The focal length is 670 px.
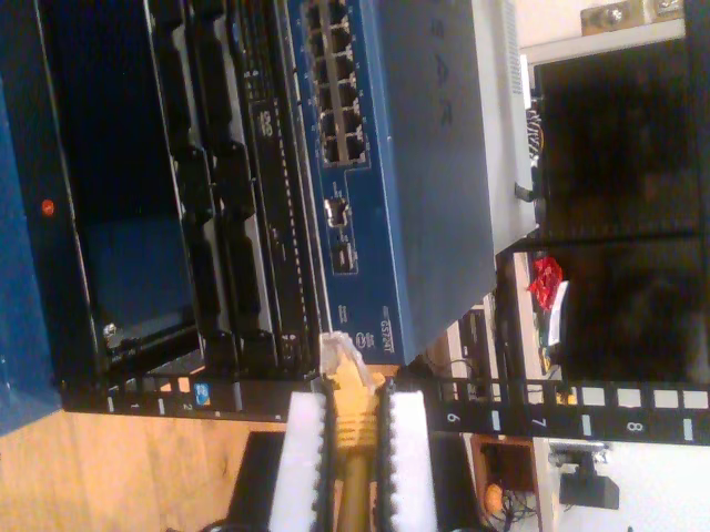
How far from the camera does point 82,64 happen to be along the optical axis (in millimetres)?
474

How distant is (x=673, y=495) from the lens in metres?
2.544

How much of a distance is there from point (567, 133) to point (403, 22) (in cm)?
250.5

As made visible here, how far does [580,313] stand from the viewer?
2.730 metres

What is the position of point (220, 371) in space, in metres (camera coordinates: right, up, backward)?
(-0.085, -0.065, -0.405)

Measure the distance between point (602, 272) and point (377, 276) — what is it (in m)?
2.495

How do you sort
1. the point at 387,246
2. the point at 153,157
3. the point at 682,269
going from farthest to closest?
the point at 682,269 → the point at 153,157 → the point at 387,246

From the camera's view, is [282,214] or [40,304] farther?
[40,304]

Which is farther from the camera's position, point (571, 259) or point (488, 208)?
point (571, 259)

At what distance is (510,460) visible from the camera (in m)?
2.724

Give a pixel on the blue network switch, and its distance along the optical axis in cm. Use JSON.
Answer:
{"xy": [427, 166], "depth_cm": 42.6}

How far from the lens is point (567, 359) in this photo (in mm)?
2763

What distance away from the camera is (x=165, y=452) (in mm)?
1557

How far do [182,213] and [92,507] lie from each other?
1159mm

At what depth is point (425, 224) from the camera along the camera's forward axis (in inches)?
16.36

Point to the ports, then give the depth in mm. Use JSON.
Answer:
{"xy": [335, 83], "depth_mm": 366}

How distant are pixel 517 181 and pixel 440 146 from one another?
0.417 metres

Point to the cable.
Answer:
[353,413]

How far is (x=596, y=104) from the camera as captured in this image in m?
2.695

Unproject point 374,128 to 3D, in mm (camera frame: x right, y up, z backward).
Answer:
(6, 73, -362)
